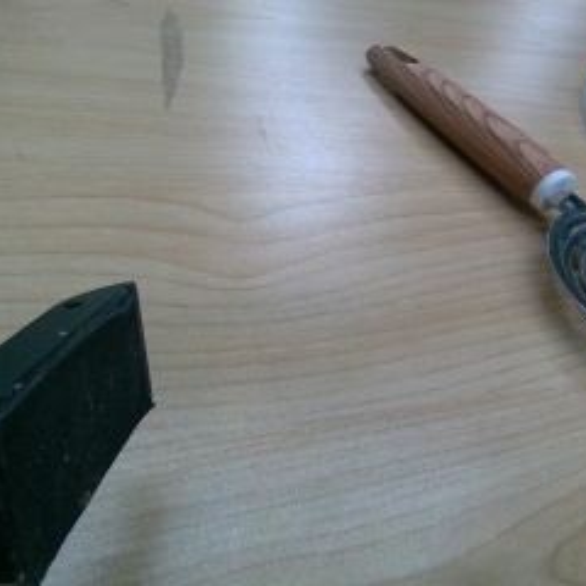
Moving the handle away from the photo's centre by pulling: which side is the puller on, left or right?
Right.
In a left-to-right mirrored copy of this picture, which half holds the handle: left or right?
Left.
